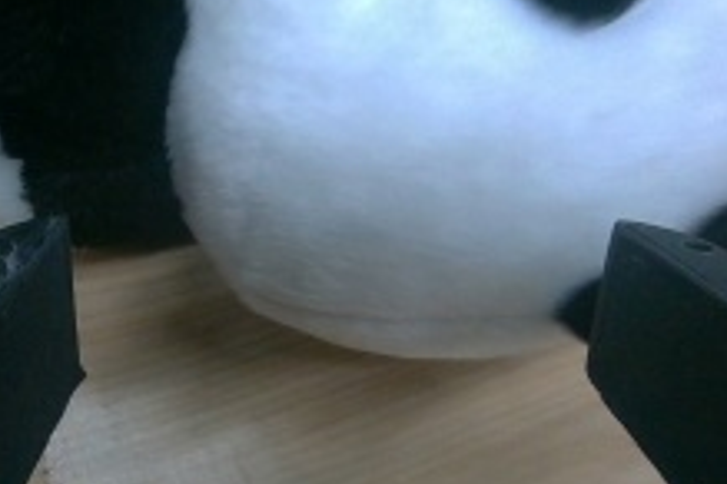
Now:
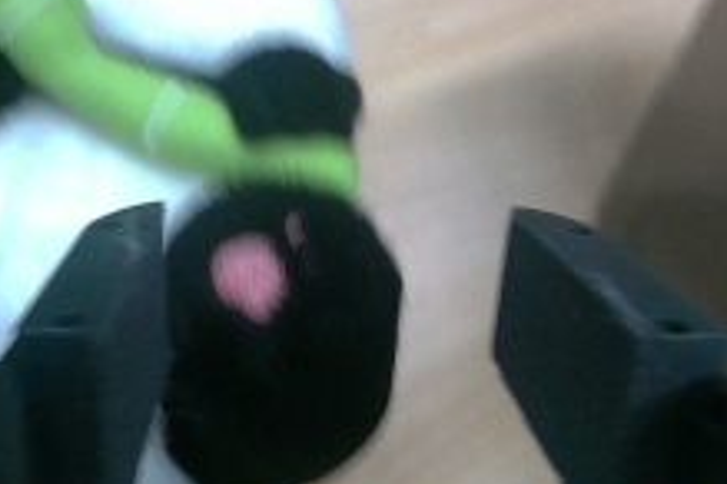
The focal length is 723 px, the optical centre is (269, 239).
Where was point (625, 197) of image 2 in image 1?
out of view
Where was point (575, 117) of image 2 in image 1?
out of view
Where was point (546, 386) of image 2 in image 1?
on the gripper
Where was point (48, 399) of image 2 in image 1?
on the gripper
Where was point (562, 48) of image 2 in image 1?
out of view
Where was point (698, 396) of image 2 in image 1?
on the gripper
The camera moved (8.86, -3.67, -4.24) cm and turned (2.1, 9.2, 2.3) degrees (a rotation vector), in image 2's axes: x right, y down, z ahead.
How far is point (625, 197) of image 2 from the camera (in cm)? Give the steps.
In image 1: out of view, so can't triangulate
Estimated depth: about 27.5 cm
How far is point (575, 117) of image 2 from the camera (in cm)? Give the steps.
In image 1: out of view, so can't triangulate
Estimated depth: about 31.6 cm
